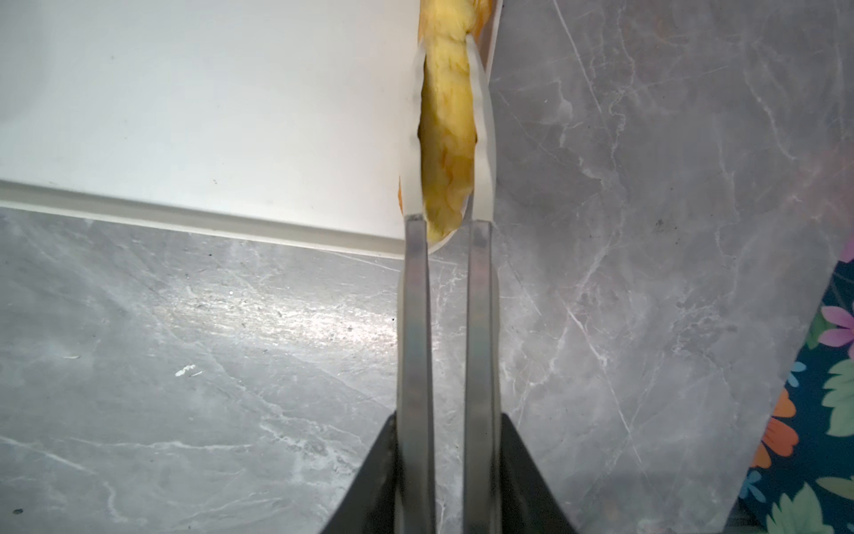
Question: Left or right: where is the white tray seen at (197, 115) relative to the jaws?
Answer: Left

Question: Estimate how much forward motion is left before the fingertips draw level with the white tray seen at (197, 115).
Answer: 0.101 metres

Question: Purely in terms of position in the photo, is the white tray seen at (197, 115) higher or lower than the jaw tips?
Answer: Higher

